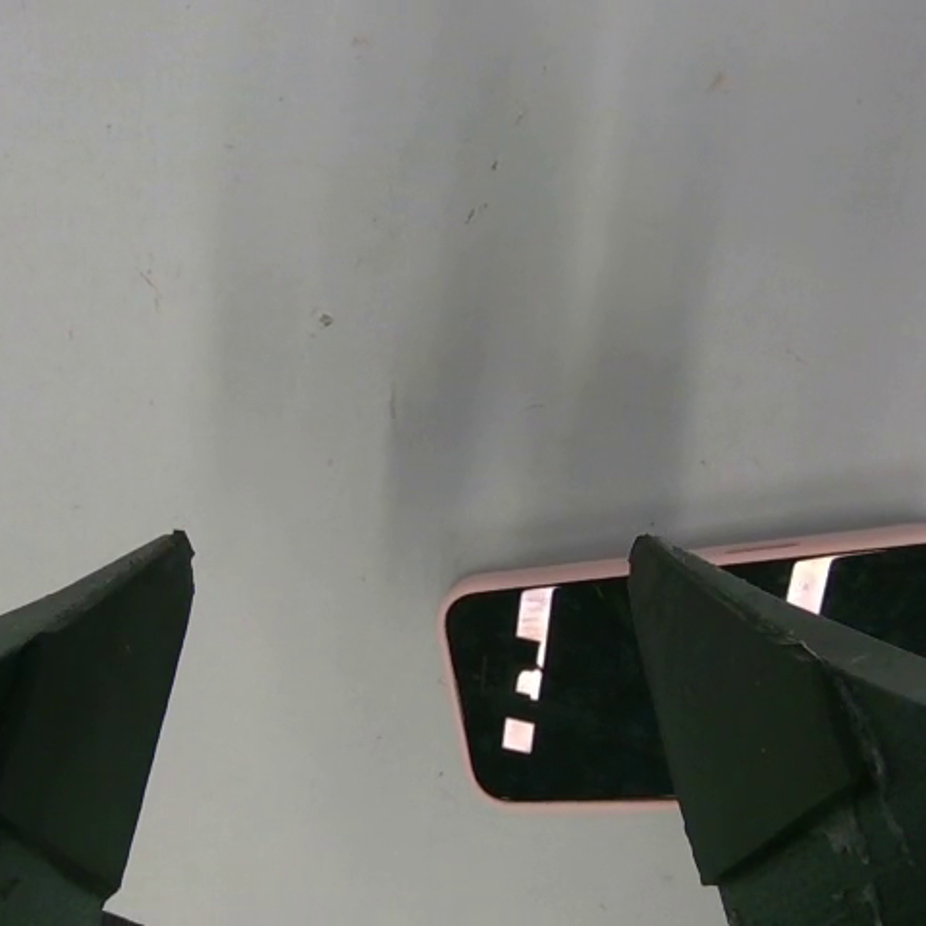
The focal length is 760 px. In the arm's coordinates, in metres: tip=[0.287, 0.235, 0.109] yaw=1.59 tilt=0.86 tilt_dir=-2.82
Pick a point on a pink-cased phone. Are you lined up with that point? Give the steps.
Pink-cased phone: at (911, 535)
Spot straight below the gripper: (512, 498)
Gap right in the image ≈ 0.110 m
Gap up in the image ≈ -0.007 m
Image right, in the arm's axes = (cos(yaw), sin(yaw)) = (cos(1.59), sin(1.59)) = (-0.019, 1.000)
Image up, in the arm's axes = (-sin(yaw), cos(yaw)) = (-1.000, -0.019)
Move = gap right · image right + gap up · image up = 0.110 · (-0.019, 1.000) + (-0.007) · (-1.000, -0.019) = (0.005, 0.110) m
Goal = tip + move = (0.287, 0.235) + (0.005, 0.110) = (0.292, 0.345) m
Length of the move = √(0.005² + 0.110²) = 0.110 m
Lined up (within 0.02 m)? 0.110 ≥ 0.02, so no
